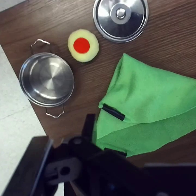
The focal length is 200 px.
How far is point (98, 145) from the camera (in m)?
0.401
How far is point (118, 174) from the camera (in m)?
0.083
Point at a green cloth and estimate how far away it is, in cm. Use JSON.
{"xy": [161, 98], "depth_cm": 35.9}
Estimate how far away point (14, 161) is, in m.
1.281
